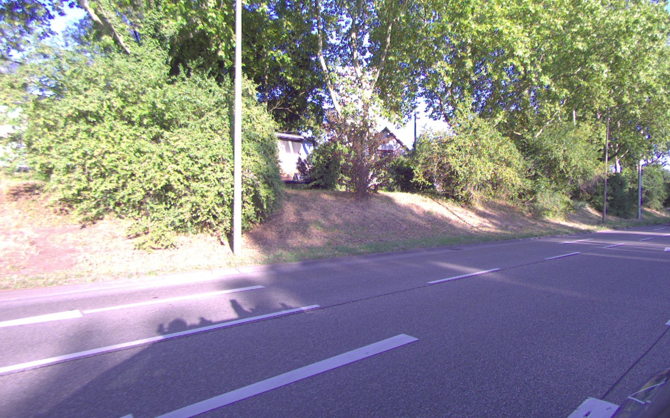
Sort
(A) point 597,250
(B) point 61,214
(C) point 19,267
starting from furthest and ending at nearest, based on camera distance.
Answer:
(A) point 597,250 → (B) point 61,214 → (C) point 19,267

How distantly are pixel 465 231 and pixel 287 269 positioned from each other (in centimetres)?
1253

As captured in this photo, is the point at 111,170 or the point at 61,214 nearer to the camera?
the point at 111,170

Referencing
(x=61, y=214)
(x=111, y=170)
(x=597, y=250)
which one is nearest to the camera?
(x=111, y=170)

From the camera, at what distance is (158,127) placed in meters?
11.8

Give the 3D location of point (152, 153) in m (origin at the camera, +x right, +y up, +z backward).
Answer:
(-4.49, 1.31, -9.34)

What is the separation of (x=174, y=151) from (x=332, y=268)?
17.9 feet

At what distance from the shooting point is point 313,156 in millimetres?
22824

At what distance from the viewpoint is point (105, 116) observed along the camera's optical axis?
10.1 m

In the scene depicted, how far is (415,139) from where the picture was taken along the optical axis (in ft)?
85.9

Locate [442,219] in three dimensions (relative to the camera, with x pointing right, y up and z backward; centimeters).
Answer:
(601, -53, -2099)

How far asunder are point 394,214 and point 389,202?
173 centimetres

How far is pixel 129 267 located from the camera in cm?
837

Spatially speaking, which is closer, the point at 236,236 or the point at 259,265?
the point at 259,265

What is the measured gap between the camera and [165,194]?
34.3 ft

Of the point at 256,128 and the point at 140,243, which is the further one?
the point at 256,128

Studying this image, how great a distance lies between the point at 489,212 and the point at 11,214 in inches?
934

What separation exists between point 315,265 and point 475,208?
57.5 feet

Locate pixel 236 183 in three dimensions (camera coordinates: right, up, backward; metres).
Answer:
(-2.77, 0.70, -10.64)

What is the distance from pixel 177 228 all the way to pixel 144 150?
2712mm

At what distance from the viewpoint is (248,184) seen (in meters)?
12.6

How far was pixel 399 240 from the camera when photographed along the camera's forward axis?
47.4ft

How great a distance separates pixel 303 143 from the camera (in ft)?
79.0
